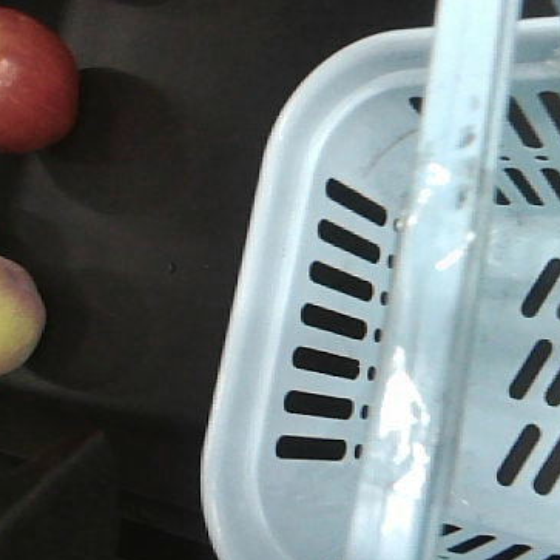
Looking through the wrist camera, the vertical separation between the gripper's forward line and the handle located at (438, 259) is 3.1 cm up.
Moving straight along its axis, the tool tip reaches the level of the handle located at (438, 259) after 1.5 cm.
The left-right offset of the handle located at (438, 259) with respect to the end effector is 0.8 cm to the right.
